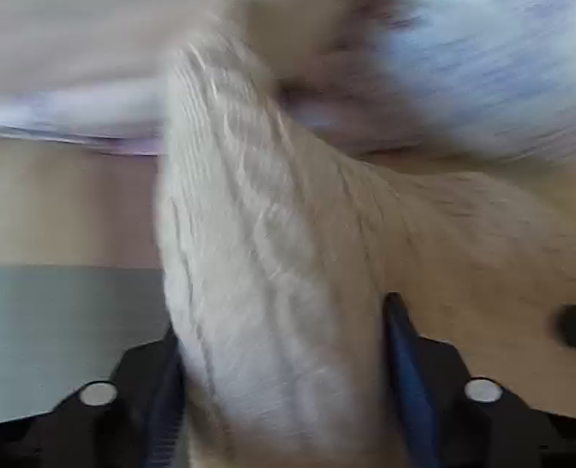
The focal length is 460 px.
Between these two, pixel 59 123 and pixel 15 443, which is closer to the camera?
pixel 15 443

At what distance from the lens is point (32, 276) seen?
0.511ft

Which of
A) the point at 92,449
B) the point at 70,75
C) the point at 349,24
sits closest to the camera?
the point at 92,449

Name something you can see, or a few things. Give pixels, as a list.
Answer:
- cream cable-knit sweater (279, 245)

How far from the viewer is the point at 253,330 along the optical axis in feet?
0.329

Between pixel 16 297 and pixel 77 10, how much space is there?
0.355 ft

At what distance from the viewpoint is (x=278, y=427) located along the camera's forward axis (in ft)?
0.308

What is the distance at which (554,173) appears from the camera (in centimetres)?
37.0

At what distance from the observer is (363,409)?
0.099 meters

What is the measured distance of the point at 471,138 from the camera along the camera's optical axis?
0.995 feet

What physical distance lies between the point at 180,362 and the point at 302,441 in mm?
33

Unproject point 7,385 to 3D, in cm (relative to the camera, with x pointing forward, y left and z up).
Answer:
(13.0, 9.7, -5.5)

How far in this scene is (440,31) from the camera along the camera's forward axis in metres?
0.246

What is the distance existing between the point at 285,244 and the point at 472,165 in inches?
10.48

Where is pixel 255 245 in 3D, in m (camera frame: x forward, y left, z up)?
(0.111, 0.008, -0.003)

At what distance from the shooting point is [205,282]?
107 millimetres

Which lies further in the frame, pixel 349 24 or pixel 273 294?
pixel 349 24

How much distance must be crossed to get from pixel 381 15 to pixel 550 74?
5.15 inches
